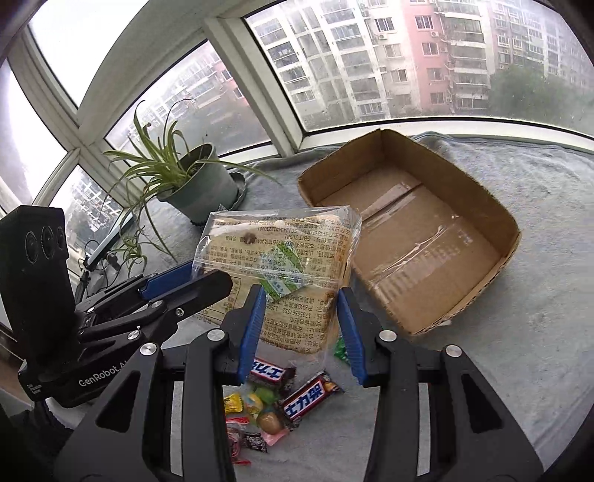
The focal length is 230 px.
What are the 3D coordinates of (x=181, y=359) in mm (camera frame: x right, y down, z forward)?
(-43, 45, 66)

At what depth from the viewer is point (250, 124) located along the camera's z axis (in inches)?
18.22

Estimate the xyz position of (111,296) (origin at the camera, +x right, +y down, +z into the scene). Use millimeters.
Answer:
(-145, 48, 129)

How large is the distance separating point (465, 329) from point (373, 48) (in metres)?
0.415

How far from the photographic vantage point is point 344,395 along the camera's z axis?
0.193m

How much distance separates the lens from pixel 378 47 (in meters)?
0.261

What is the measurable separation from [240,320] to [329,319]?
0.048 meters

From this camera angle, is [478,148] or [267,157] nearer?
[478,148]

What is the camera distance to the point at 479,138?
28.9 centimetres

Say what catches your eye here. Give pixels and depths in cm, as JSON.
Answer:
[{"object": "bread bag", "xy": [282, 260], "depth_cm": 13.3}]

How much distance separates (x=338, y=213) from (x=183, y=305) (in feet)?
0.349

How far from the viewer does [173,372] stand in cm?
6.2

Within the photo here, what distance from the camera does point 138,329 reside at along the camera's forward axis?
83 millimetres

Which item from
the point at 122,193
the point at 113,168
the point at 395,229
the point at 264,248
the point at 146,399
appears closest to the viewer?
the point at 146,399

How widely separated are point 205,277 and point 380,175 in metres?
0.299

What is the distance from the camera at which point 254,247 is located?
0.475 ft

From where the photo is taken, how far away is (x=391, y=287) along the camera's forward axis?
9.32 inches

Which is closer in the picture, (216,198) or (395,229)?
(395,229)
